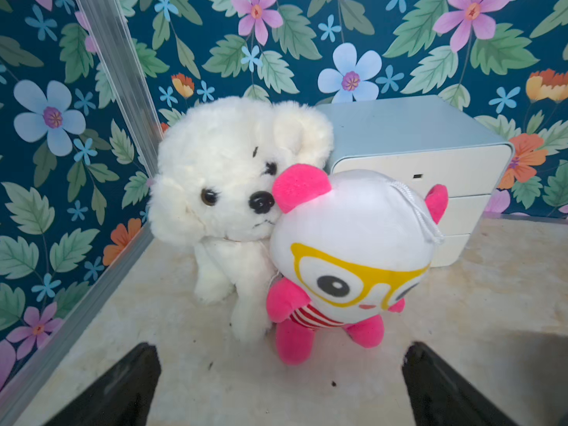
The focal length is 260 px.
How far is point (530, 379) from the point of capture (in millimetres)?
247

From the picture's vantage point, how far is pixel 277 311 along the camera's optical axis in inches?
9.25

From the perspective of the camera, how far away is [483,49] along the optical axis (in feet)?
1.03

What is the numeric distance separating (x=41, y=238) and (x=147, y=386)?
1.247 ft

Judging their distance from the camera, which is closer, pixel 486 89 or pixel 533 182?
pixel 486 89

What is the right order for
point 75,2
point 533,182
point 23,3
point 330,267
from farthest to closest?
point 533,182 → point 75,2 → point 23,3 → point 330,267

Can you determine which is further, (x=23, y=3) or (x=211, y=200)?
(x=23, y=3)

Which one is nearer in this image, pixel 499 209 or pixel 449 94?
pixel 449 94

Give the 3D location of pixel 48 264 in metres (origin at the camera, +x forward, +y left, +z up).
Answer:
(0.348, 0.314, -0.064)

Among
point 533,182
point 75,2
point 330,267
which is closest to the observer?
point 330,267

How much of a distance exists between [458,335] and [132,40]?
1.813ft

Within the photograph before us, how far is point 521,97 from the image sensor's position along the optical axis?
33.7 cm

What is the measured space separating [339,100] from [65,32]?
1.244 ft

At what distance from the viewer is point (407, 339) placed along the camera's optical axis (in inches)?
10.98

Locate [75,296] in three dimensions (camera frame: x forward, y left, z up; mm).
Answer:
(387, 308, -116)

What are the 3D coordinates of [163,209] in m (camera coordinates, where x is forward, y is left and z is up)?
(0.204, 0.095, 0.003)

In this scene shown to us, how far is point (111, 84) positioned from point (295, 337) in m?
0.44

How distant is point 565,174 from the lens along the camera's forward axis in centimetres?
38.0

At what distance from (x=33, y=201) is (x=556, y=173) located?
2.360 ft

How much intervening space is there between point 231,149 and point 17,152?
0.29m

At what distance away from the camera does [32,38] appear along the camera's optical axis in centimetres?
30.7

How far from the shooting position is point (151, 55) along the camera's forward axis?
383mm

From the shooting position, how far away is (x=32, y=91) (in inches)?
12.25
